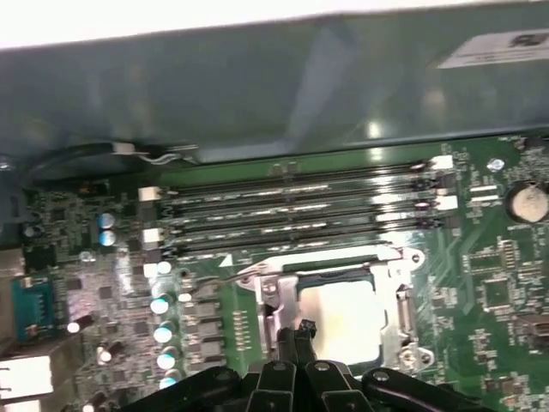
- the cpu at (343, 318) camera distance: 179 millimeters.
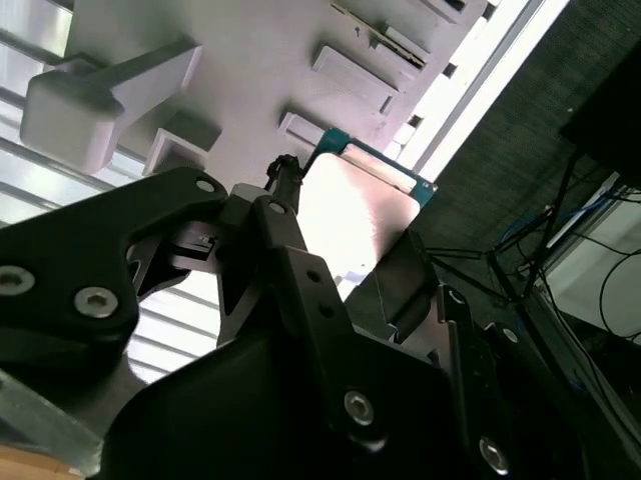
- the cpu at (353, 223) camera distance: 150 millimeters.
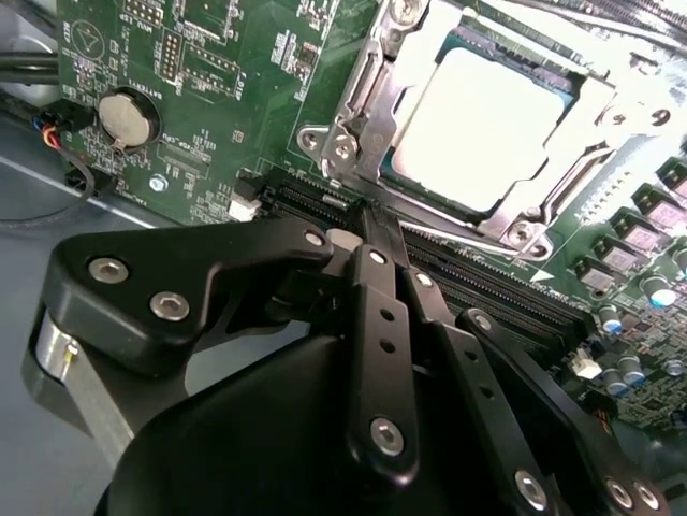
- the cpu at (482, 125) camera distance: 131 millimeters.
